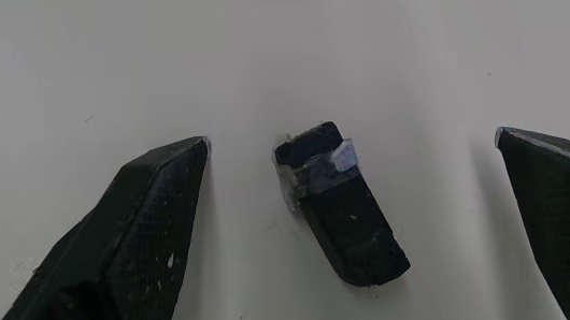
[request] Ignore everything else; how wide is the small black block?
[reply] approximately 1.7 centimeters
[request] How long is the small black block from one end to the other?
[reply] approximately 3.9 centimeters
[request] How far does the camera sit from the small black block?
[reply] approximately 9.6 centimeters
